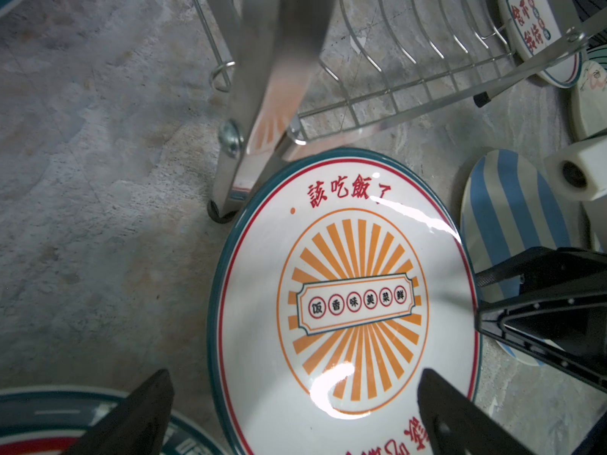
**Question:** the surface at (x=66, y=336) further than 22 centimeters from cam
Return a boolean.
**Answer:** false

**Question:** The surface at (x=19, y=123) is how far from the camera?
**Answer:** Somewhere near 11.4 centimeters.

**Question:** The surface at (x=178, y=145) to the surface at (x=66, y=336), how far?
**Answer:** Approximately 10.1 centimeters.

**Question:** How far off is the surface at (x=543, y=109) from whoever took this picture?
**Answer:** Approximately 36.6 centimeters.

**Question:** Quick one: the surface at (x=45, y=316) nearer the lens than the surface at (x=178, y=145)? Return a boolean.
**Answer:** true

**Question:** How far into the scene is the surface at (x=110, y=132), counting from the camera?
**Answer:** Estimated at 13.0 centimeters.

**Question:** How far off is the surface at (x=110, y=132) from the surface at (x=19, y=123)?
**Answer:** ~3.4 centimeters

**Question:** If you measured straight from the surface at (x=45, y=316) to the surface at (x=174, y=212) with a ruler, what would you get?
**Answer:** Around 6.7 centimeters, point to point.

